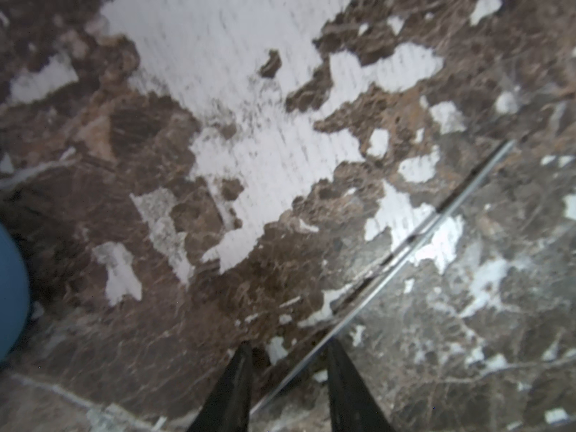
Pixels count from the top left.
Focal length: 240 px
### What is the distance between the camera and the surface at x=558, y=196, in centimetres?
~9.0 cm

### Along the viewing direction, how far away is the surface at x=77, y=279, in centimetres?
~9.3 cm

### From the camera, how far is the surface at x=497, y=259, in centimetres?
~9.3 cm

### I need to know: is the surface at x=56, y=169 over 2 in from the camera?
yes

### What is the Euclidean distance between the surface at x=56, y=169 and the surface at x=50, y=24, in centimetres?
~4.5 cm

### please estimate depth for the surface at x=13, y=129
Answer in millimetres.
~86 mm

